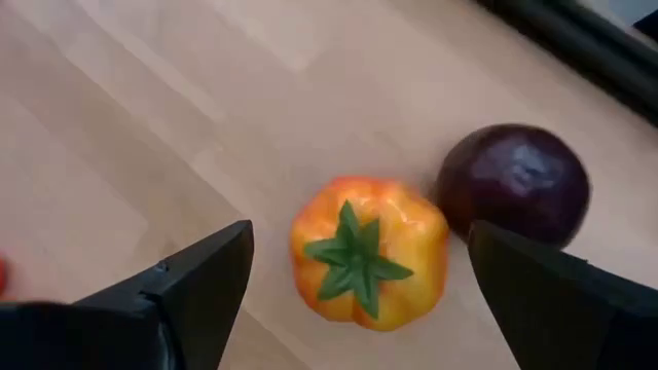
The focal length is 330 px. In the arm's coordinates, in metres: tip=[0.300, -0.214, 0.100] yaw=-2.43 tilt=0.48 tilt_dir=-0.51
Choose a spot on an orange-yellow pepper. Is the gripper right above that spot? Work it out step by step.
Orange-yellow pepper: at (368, 252)
Going straight down, the gripper lands at: (366, 235)
Error right in the image ≈ 0.001 m
Error up in the image ≈ -0.008 m
Image right, in the arm's axes = (cos(yaw), sin(yaw)) = (cos(-2.43), sin(-2.43)) = (-0.757, -0.653)
Image up, in the arm's axes = (-sin(yaw), cos(yaw)) = (0.653, -0.757)
Move = error right · image right + error up · image up = 0.001 · (-0.757, -0.653) + (-0.008) · (0.653, -0.757) = (-0.006, 0.005) m
Target = tip + move = (0.300, -0.214) + (-0.006, 0.005) = (0.294, -0.209) m
Length of the move = √((-0.006)² + 0.005²) = 0.008 m
Lined up (within 0.02 m)? 0.008 < 0.02, so yes
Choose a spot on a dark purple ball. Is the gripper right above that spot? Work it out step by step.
Dark purple ball: at (514, 182)
Going straight down, the gripper lands at: (366, 235)
Error right in the image ≈ 0.065 m
Error up in the image ≈ 0.023 m
Image right, in the arm's axes = (cos(yaw), sin(yaw)) = (cos(-2.43), sin(-2.43)) = (-0.757, -0.653)
Image up, in the arm's axes = (-sin(yaw), cos(yaw)) = (0.653, -0.757)
Move = error right · image right + error up · image up = 0.065 · (-0.757, -0.653) + 0.023 · (0.653, -0.757) = (-0.034, -0.060) m
Target = tip + move = (0.300, -0.214) + (-0.034, -0.060) = (0.266, -0.274) m
Length of the move = √((-0.034)² + (-0.060)²) = 0.069 m
Lined up (within 0.02 m)? 0.069 ≥ 0.02, so no
